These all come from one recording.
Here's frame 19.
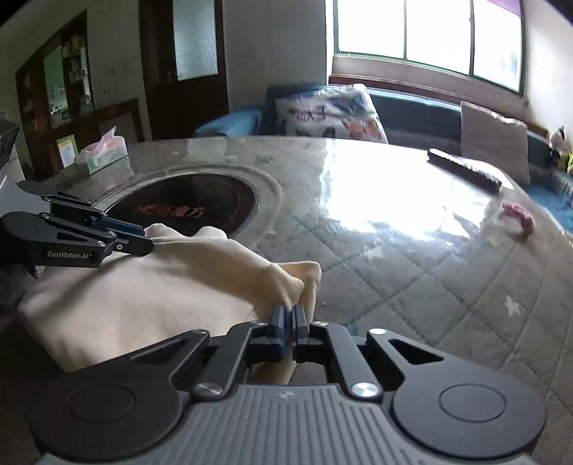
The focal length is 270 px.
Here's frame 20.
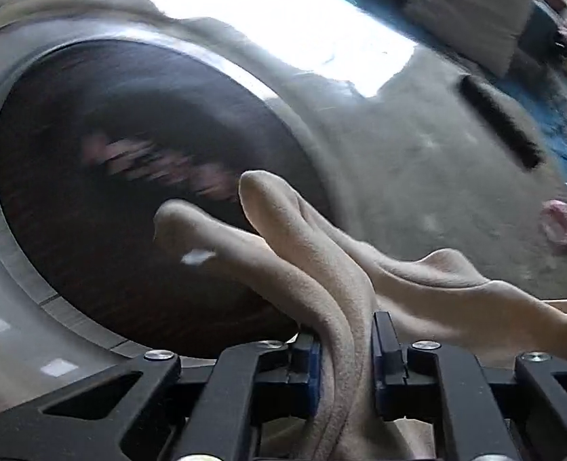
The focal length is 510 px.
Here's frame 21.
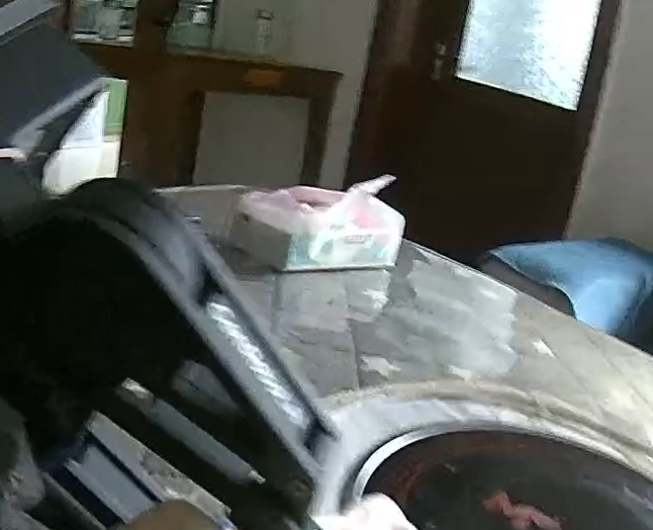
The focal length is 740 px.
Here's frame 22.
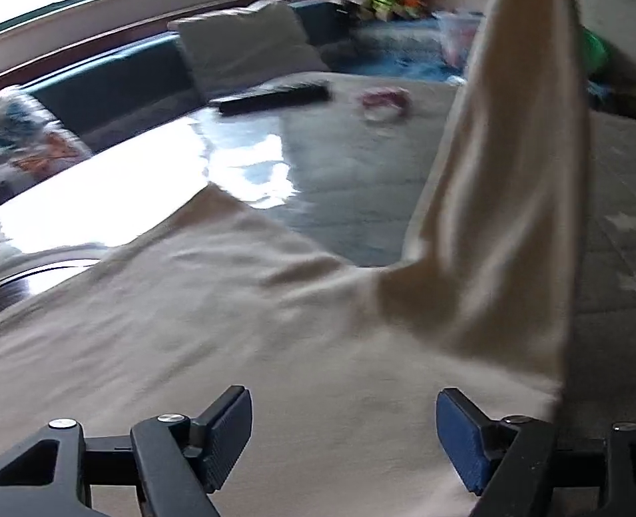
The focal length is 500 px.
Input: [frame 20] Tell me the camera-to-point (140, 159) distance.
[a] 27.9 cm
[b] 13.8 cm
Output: a
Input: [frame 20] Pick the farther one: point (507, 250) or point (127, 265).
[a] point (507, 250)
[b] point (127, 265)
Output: a
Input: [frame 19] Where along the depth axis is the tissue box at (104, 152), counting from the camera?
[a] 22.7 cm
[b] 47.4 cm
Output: b
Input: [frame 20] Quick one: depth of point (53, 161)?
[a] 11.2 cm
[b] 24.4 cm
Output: b
